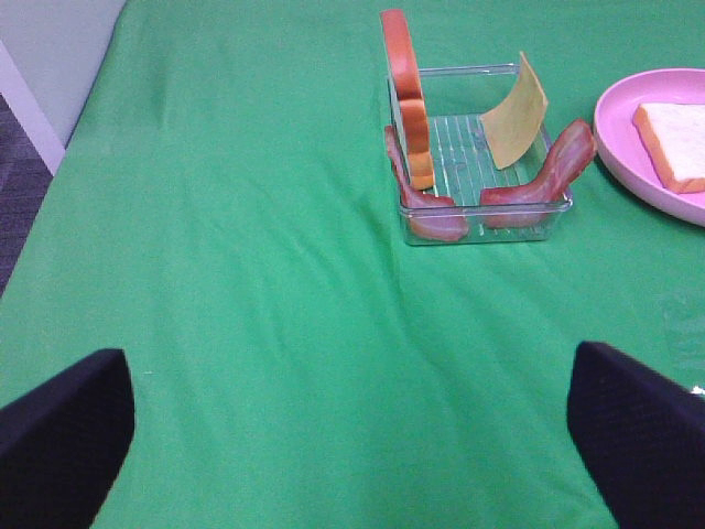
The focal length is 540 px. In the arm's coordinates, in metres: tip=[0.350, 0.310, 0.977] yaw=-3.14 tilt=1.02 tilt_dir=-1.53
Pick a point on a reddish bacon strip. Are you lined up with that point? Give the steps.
Reddish bacon strip: at (574, 149)
Going straight down, the gripper lands: below the picture
Gap right in the picture ≈ 0.164 m
Gap up in the picture ≈ 0.264 m
Picture right, in the arm's axes = (cos(yaw), sin(yaw)) = (cos(-3.14), sin(-3.14)) = (-1.000, -0.002)
Picture up, in the arm's axes = (-sin(yaw), cos(yaw)) = (0.002, -1.000)
Move = gap right × picture right + gap up × picture up = 0.164 × (-1.000, -0.002) + 0.264 × (0.002, -1.000) = (-0.163, -0.264) m
New position = tip + move = (0.350, 0.310) + (-0.163, -0.264) = (0.187, 0.046) m
Length of the move = √((-0.163)² + (-0.264)²) = 0.310 m
Lined up (within 0.02 m)? 0.310 ≥ 0.02, so no
